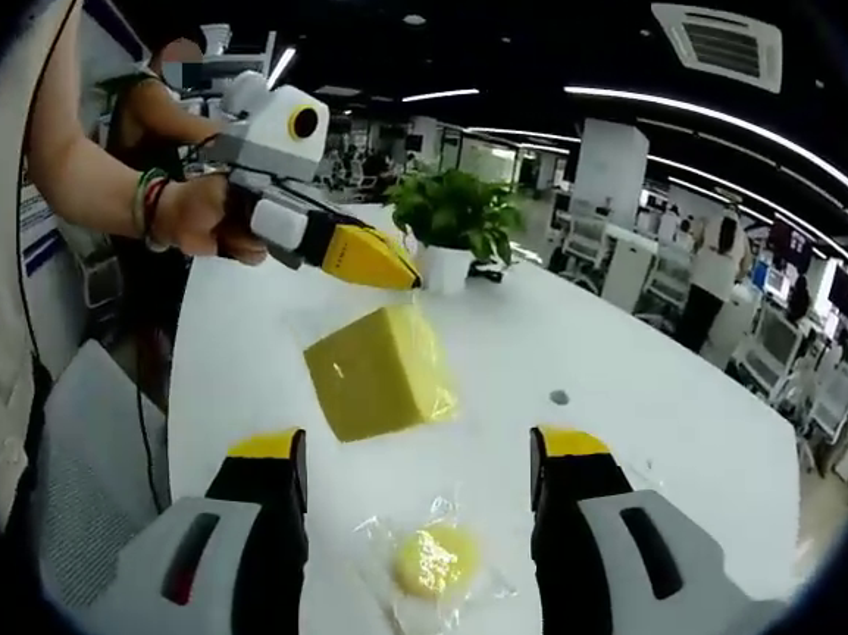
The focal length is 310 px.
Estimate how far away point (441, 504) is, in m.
0.298
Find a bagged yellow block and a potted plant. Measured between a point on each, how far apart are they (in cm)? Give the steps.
Bagged yellow block: at (378, 371), depth: about 16.9 cm
Potted plant: at (460, 216), depth: about 70.0 cm
Gap in the image plane: about 25.6 cm
Depth gap = 70.0 - 16.9 = 53.1 cm
Total distance = sqrt(gap in the image plane^2 + depth gap^2) = sqrt(25.6^2 + 53.1^2) = 58.9 cm
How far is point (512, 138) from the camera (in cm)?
561.3
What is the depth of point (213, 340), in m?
0.500
